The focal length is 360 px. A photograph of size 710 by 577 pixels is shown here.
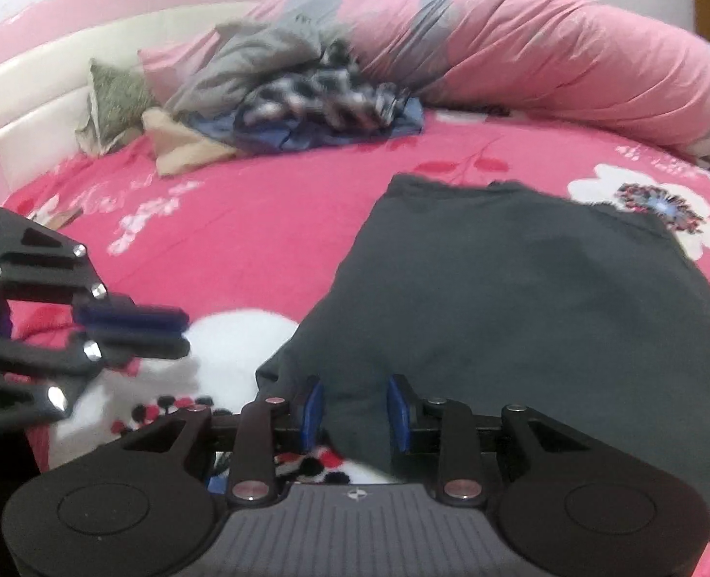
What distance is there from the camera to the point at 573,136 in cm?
49.6

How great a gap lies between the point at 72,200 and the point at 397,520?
2.202 feet

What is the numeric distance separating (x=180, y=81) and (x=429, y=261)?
703 mm

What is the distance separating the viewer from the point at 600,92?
45.4 centimetres

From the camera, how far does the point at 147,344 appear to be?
0.139 metres

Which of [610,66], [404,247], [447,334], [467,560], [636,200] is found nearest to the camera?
[467,560]

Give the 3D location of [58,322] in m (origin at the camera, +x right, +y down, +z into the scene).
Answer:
(-0.228, 0.023, 0.210)

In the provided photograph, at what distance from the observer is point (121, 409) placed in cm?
15.8

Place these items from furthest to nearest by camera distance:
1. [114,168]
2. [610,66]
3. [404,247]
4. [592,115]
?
[114,168]
[592,115]
[610,66]
[404,247]

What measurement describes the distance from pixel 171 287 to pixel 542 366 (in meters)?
0.242

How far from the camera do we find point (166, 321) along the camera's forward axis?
14.7 cm

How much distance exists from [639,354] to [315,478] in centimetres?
16.4

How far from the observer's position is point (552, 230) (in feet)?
0.693

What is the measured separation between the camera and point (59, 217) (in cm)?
41.6

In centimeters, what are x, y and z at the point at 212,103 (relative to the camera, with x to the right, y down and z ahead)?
(-21.5, -28.2, 47.1)

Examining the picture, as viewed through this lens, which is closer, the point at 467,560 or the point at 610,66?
the point at 467,560

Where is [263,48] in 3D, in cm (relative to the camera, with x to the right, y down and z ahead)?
(-14.0, -36.8, 45.8)

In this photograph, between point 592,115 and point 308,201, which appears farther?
point 592,115

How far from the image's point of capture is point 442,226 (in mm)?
239

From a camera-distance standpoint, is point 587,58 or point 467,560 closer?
point 467,560

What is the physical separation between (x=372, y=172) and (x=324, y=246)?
16.8cm

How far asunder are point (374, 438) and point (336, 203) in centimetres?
24.3

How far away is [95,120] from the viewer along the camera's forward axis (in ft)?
2.171
